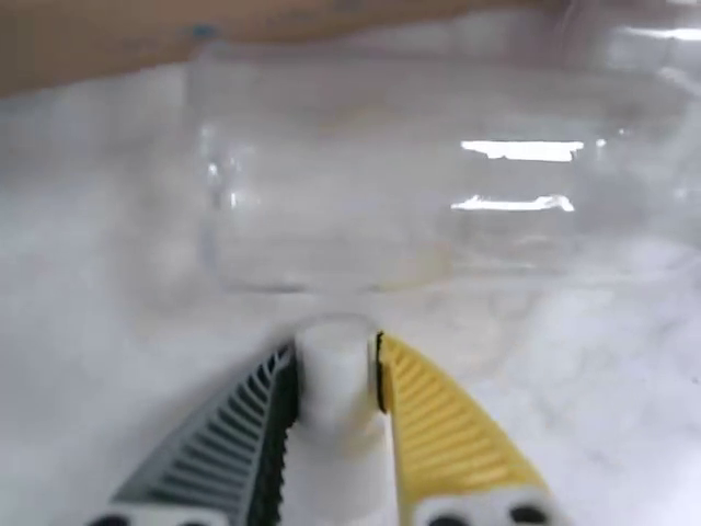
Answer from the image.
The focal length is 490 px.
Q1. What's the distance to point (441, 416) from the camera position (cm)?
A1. 9.8

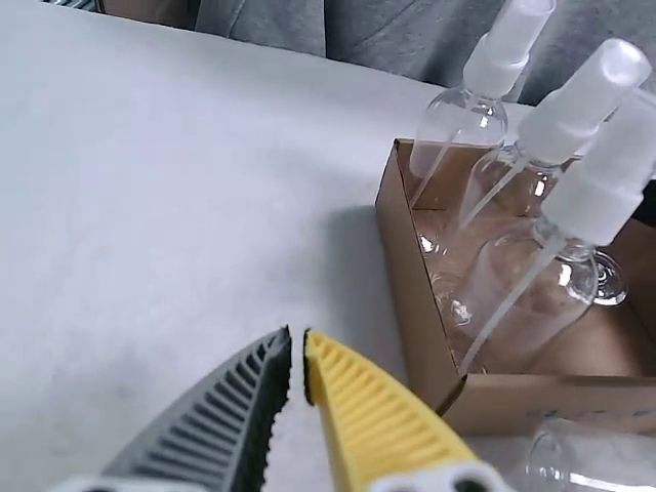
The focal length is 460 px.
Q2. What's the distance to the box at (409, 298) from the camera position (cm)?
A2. 23.0

